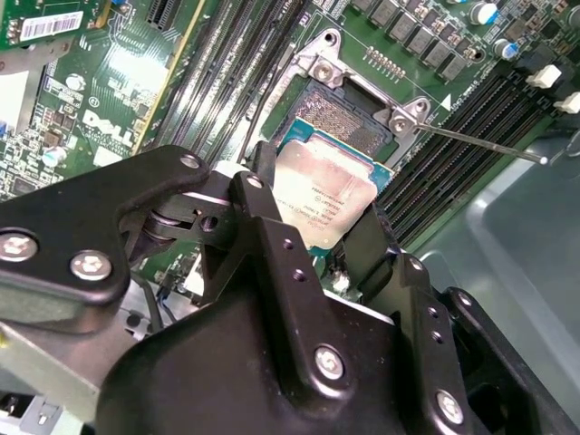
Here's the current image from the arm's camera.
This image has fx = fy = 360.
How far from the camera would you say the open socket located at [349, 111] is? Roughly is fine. 18 centimetres.
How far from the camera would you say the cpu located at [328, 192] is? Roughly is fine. 14 centimetres.
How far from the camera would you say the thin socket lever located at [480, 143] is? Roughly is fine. 14 centimetres.
